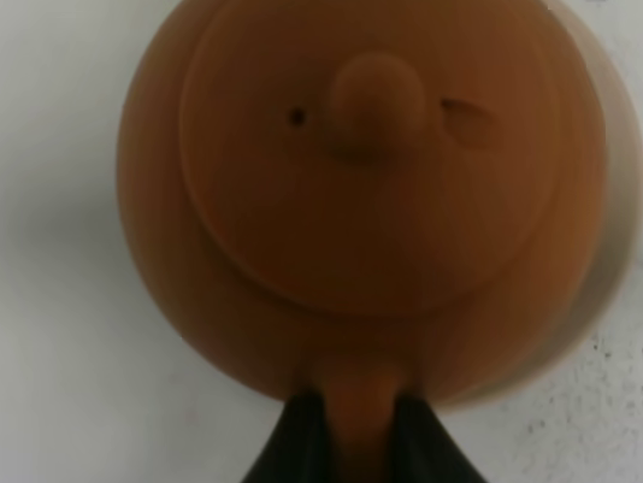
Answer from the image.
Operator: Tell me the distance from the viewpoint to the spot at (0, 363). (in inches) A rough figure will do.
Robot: 6 inches
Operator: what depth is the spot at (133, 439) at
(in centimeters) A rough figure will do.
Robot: 15 centimeters
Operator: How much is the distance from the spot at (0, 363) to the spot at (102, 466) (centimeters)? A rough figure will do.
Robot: 3 centimeters
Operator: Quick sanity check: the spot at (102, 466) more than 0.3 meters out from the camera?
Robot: no
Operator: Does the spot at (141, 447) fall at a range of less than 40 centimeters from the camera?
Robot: yes
